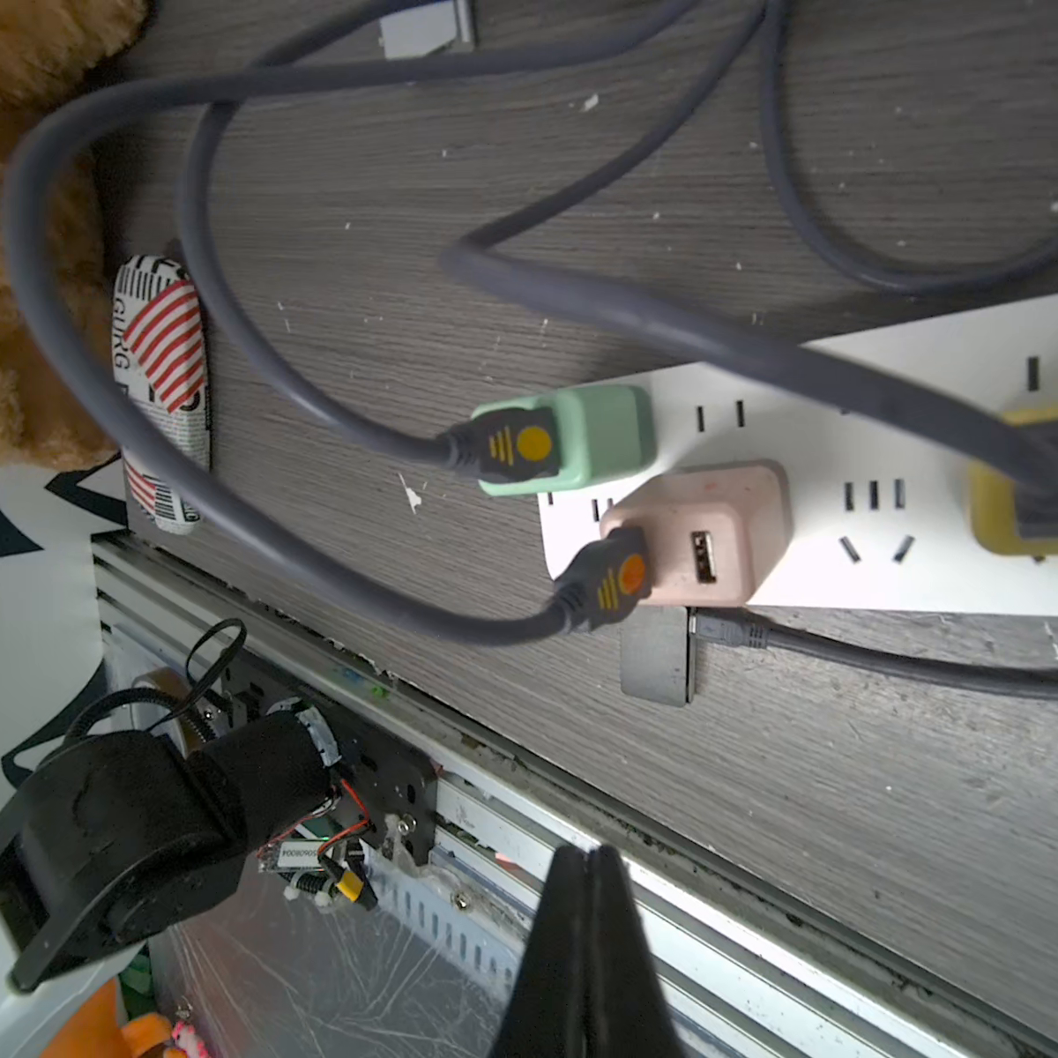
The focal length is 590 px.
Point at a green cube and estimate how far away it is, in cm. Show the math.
Location: (603, 416)
Opposite edges: (558, 391), (570, 489)
Size in pixels = √((570 - 558)² + (489 - 391)²) = 99 px
True size ≈ 2.6 cm
Depth = focal length × true size / size in pixels = 590 × 2.6 / 99 = 15.5 cm
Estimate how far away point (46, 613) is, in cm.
50.5
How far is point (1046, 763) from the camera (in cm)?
17.8
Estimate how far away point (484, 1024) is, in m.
0.347
